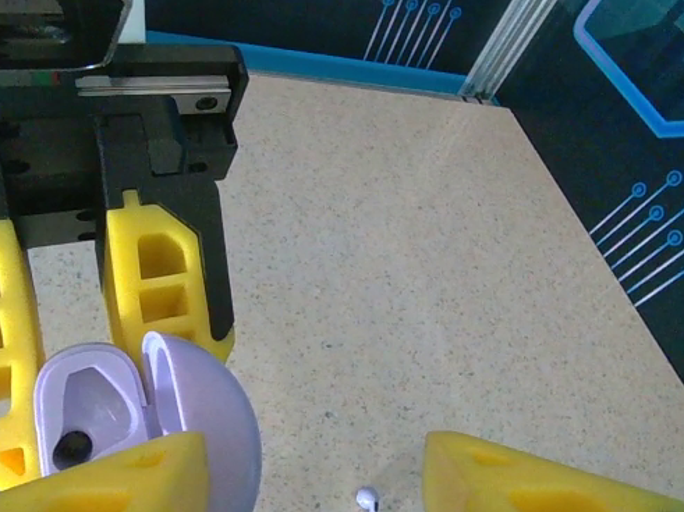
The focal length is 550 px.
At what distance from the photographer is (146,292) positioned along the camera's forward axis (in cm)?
11.9

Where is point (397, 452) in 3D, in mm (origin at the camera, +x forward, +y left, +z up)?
(449, -45, -161)

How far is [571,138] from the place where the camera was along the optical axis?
0.770m

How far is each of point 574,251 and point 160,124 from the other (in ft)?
2.193

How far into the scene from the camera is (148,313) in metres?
0.121

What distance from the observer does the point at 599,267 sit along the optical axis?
698mm

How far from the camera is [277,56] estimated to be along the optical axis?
2.525 ft

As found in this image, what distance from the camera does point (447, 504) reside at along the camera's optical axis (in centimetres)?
8.0

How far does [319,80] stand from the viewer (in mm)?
750

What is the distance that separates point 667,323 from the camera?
639 mm

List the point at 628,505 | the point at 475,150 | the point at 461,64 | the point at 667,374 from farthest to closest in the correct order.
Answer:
the point at 461,64
the point at 475,150
the point at 667,374
the point at 628,505

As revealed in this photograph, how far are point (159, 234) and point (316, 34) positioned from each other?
0.726 metres

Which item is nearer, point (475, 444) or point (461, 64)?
point (475, 444)

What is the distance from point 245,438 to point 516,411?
466 mm

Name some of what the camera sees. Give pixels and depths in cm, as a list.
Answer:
- pale purple charging case [82,411]: 10.6 cm

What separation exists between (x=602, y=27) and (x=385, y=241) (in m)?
0.428

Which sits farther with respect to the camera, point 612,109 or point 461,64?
point 461,64

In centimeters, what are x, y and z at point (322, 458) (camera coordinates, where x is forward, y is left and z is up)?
(42.4, 1.6, -15.8)
